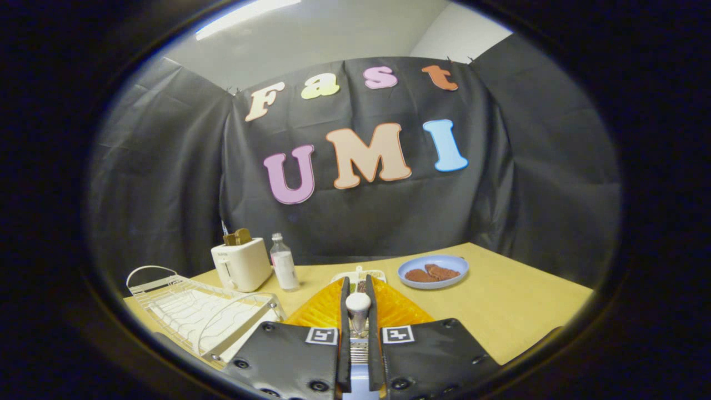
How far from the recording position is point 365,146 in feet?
2.683

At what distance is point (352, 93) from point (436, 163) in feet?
2.090

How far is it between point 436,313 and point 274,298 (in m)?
0.319

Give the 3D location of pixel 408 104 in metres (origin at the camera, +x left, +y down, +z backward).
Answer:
(-0.254, -0.619, -0.791)

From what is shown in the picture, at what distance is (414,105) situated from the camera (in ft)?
2.584

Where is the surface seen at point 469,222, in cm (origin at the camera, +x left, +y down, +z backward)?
(-49.8, 8.0, -72.3)

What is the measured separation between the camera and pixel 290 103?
2.781 feet

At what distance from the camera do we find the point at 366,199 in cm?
82.9

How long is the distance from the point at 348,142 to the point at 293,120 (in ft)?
1.189

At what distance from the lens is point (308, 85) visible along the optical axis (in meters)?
0.839

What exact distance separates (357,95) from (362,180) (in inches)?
22.24

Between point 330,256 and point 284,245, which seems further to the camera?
point 330,256

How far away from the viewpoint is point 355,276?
20.19 inches

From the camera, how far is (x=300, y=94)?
842mm

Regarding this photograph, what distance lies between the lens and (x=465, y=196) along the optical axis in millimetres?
727

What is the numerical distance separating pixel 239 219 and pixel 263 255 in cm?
45.6

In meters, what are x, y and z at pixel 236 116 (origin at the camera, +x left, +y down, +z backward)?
(0.808, -0.682, -0.836)

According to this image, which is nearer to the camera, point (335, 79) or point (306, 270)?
point (306, 270)

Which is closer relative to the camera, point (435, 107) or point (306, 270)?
point (306, 270)

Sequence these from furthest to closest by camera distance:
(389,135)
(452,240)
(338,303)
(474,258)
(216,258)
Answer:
1. (389,135)
2. (452,240)
3. (474,258)
4. (216,258)
5. (338,303)

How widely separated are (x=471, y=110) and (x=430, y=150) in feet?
1.399

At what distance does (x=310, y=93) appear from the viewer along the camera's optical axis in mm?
838

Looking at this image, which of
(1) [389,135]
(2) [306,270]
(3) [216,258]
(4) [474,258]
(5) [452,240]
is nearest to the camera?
(3) [216,258]
